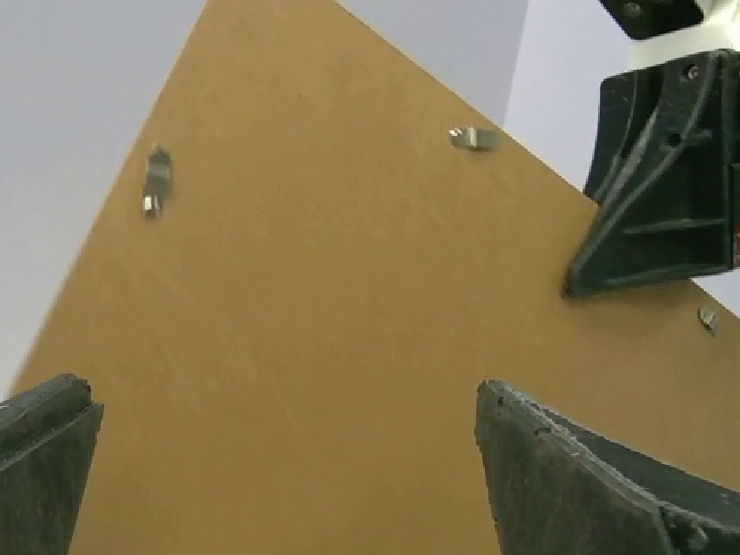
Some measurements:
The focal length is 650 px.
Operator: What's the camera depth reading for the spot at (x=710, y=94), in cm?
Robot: Approx. 30.5 cm.
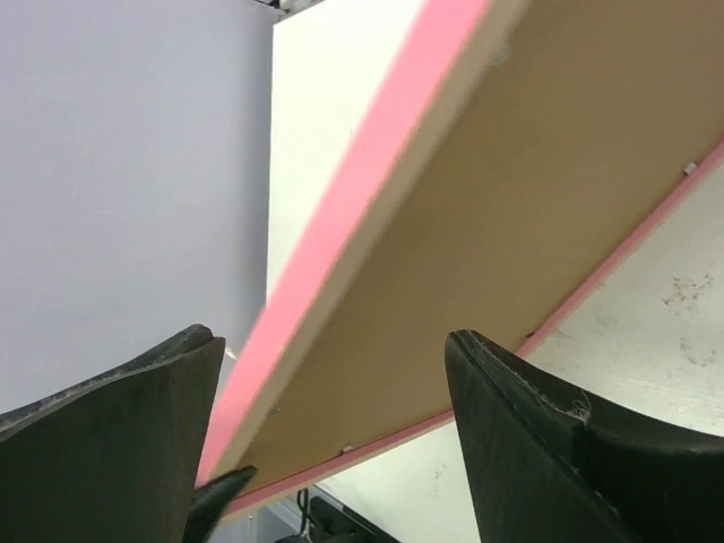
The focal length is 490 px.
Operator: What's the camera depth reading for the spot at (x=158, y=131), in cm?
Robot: Approx. 70.3 cm.
